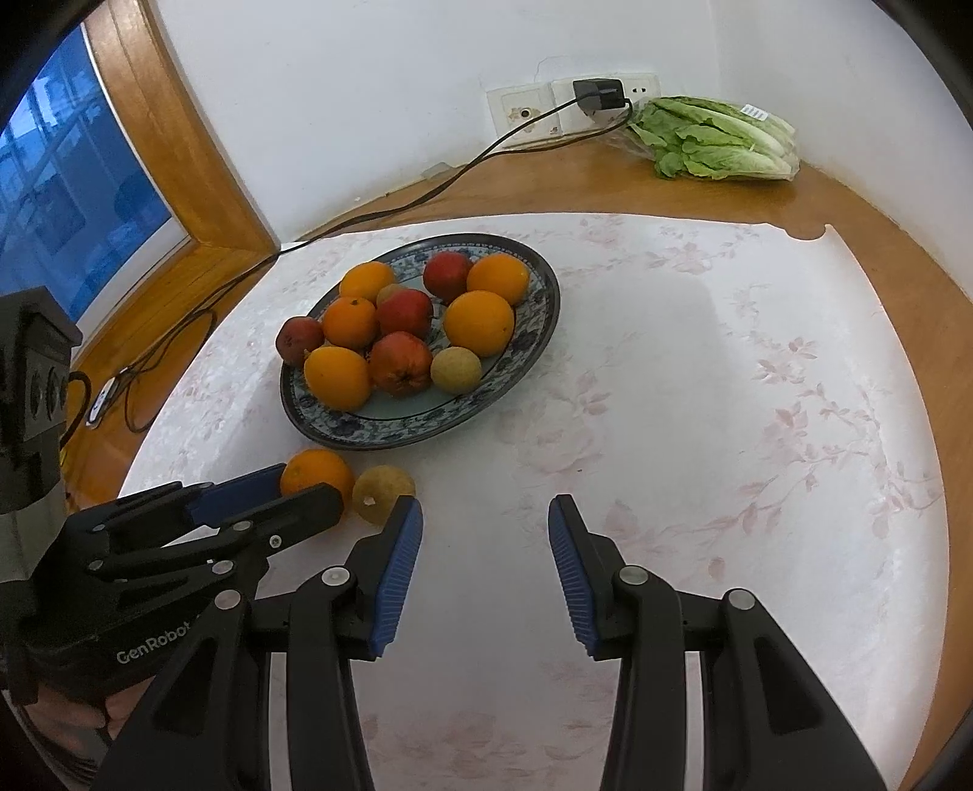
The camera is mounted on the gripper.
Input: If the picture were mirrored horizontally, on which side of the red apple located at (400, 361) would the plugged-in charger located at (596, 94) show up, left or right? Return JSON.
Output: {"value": "left"}
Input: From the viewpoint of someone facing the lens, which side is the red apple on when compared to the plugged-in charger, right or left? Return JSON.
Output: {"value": "right"}
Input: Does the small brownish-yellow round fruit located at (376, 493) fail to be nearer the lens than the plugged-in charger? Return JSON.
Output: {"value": "no"}
